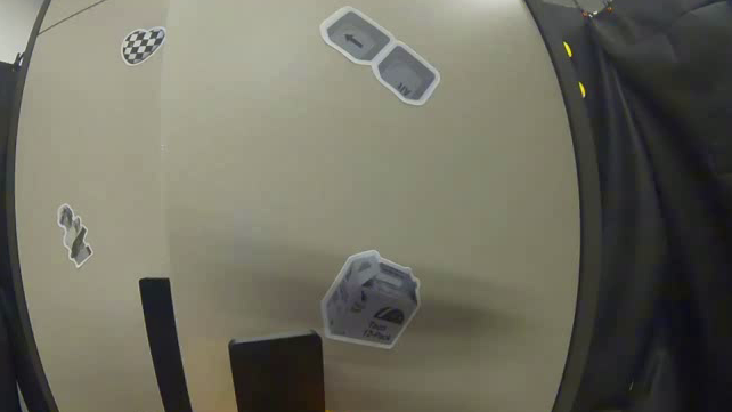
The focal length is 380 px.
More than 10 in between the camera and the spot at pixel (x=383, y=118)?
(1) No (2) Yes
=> 1
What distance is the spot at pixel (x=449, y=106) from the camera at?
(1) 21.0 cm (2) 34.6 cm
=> 1
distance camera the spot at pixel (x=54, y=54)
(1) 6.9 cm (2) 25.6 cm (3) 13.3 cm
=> 2
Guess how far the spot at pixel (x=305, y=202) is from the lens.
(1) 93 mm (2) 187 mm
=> 2
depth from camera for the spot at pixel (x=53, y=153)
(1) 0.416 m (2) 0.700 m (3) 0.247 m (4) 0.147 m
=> 3
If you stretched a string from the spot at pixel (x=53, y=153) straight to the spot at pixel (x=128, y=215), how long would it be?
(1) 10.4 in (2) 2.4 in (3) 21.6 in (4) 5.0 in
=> 4
